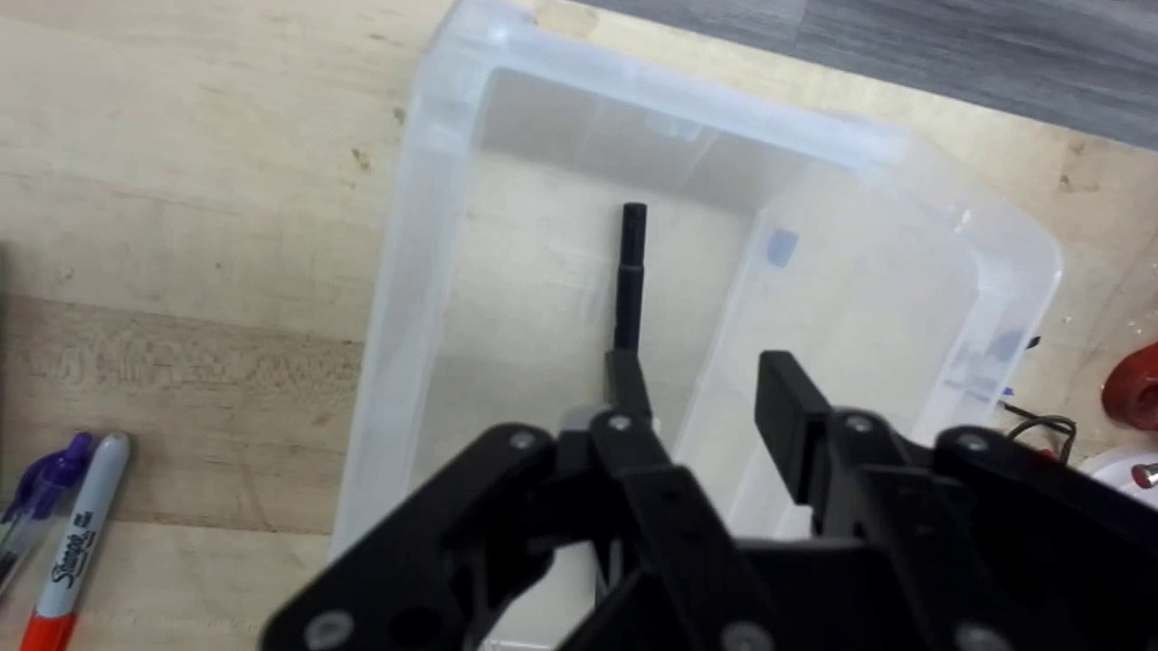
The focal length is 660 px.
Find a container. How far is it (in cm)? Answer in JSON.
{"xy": [838, 254], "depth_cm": 26.9}
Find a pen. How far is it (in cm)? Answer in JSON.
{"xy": [54, 616], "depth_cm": 26.6}
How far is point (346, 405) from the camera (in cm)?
26.8
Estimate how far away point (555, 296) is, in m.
0.263
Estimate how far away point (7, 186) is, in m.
0.222
